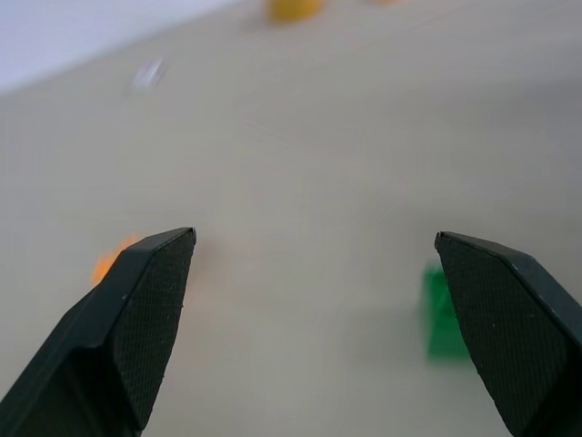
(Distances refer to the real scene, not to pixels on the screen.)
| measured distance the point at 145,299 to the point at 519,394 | 3in |
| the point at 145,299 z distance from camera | 3in |
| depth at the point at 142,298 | 3in |
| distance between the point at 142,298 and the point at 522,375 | 3in |
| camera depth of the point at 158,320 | 3in |
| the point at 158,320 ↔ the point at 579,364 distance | 3in |
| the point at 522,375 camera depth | 3in |
